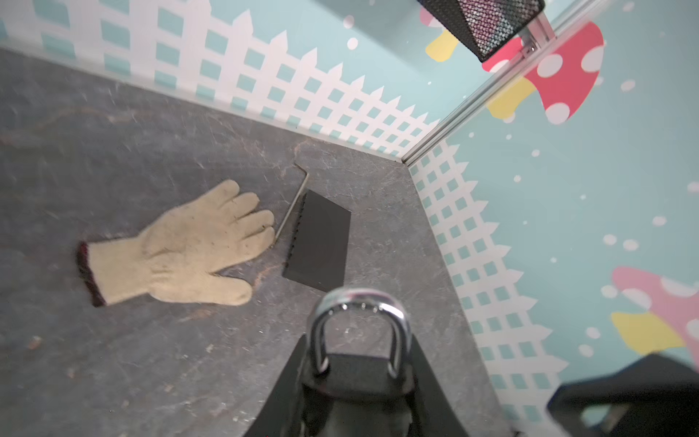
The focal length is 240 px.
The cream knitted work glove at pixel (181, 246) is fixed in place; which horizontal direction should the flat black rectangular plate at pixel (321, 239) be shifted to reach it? left
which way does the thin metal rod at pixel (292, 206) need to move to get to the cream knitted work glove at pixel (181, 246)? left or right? left
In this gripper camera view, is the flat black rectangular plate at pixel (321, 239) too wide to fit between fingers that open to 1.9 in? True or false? True.
